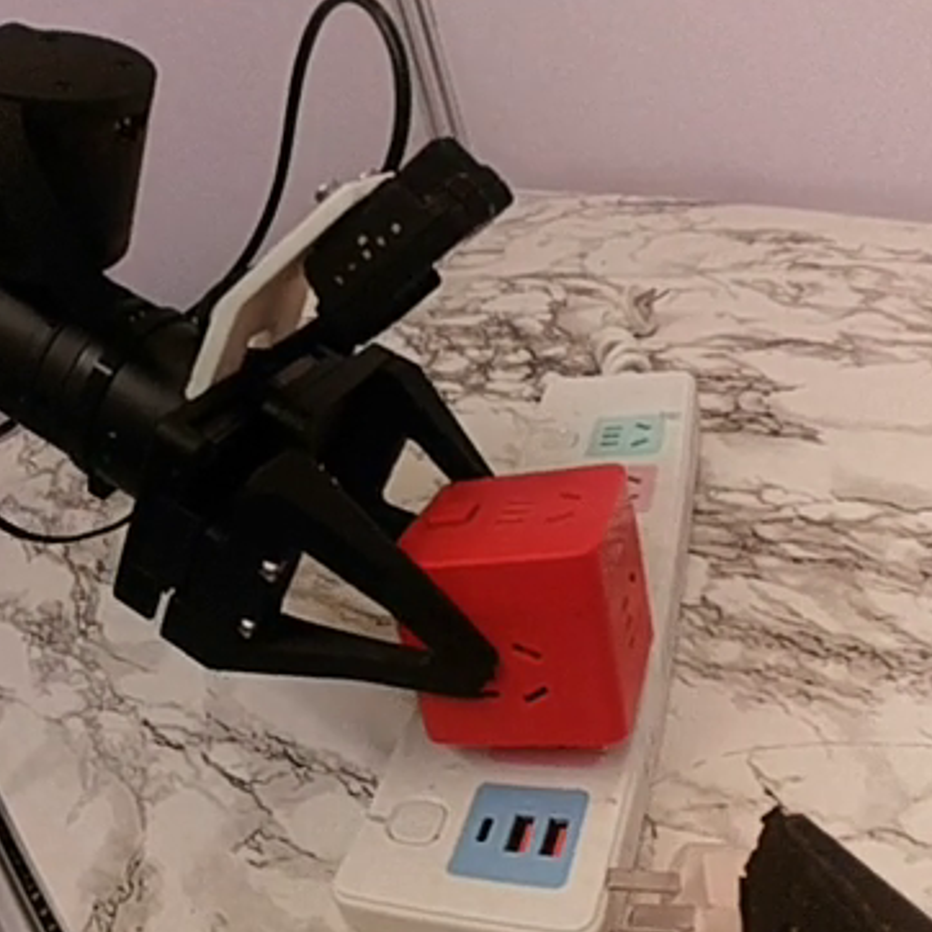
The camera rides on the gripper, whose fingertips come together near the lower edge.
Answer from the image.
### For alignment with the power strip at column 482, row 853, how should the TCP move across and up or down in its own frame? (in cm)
right 3.9 cm, then down 11.0 cm

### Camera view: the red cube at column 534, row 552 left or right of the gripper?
right

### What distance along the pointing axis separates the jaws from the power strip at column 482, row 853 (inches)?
3.7 in

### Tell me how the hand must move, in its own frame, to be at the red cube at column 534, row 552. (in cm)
right 4.7 cm, then down 2.7 cm, then forward 11.9 cm

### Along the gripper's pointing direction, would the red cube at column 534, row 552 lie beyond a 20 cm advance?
no

